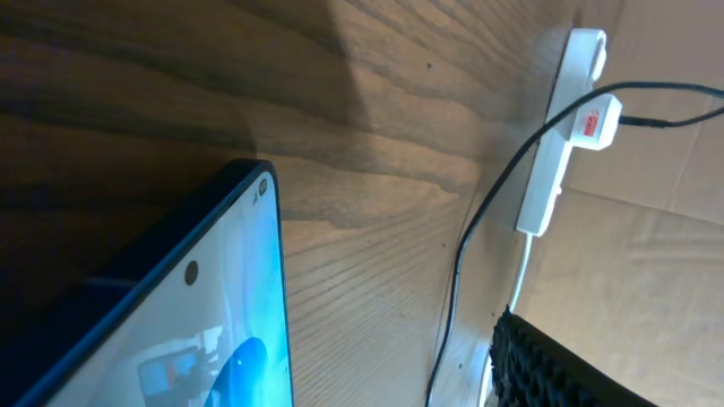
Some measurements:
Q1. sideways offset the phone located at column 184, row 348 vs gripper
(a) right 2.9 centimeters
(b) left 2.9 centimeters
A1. (b) left 2.9 centimeters

